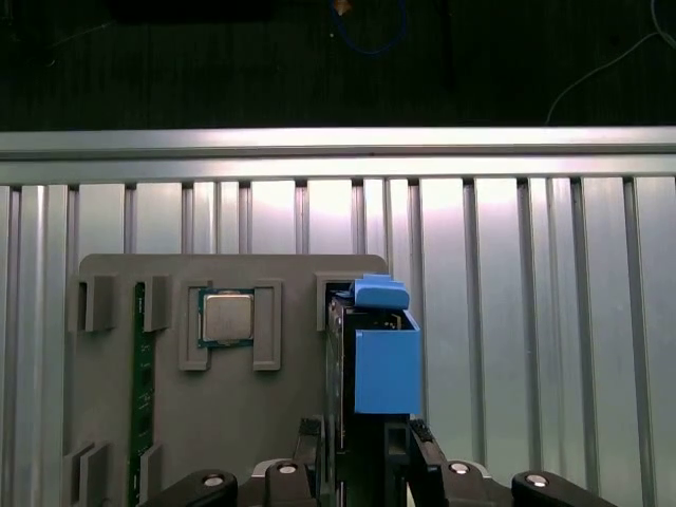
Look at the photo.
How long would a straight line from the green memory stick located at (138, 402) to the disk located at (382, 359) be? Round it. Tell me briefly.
Looks like 8 inches.
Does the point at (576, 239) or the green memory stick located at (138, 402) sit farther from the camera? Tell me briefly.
Looks like the point at (576, 239).
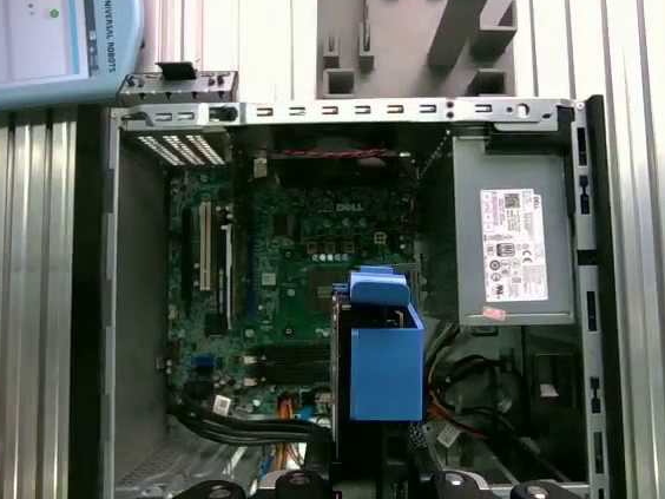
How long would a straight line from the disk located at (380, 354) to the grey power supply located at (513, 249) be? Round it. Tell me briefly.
Looks like 9 inches.
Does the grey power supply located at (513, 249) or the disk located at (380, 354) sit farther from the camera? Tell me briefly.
Looks like the grey power supply.
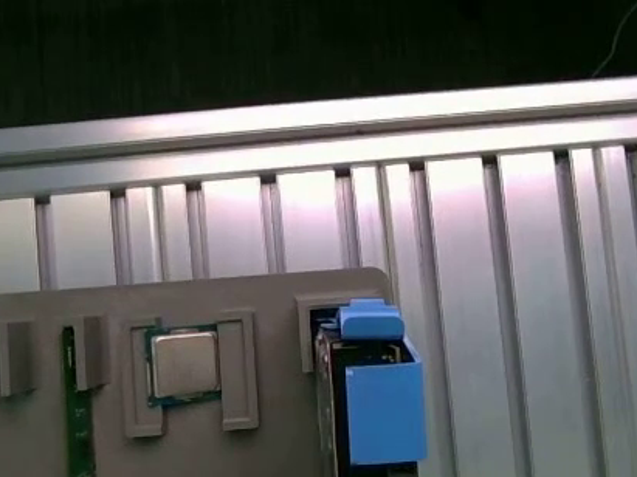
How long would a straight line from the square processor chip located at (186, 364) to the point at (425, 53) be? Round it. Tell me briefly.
Looks like 39 inches.
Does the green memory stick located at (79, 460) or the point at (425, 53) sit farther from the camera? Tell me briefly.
Looks like the point at (425, 53).
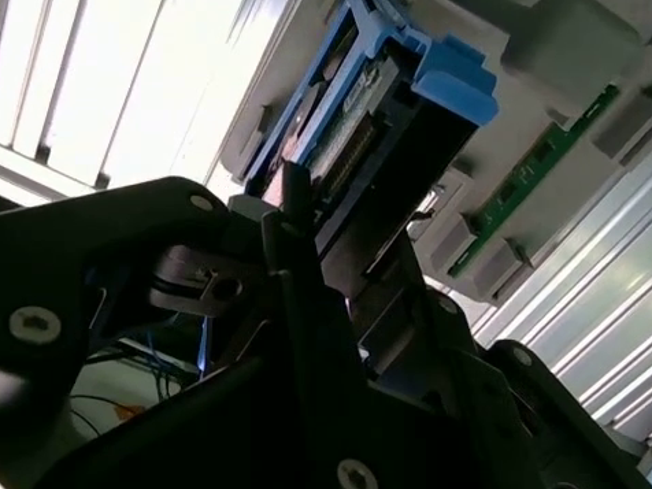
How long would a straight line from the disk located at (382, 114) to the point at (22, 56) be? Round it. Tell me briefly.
Looks like 10 inches.
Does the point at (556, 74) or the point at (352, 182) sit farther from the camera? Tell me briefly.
Looks like the point at (556, 74).
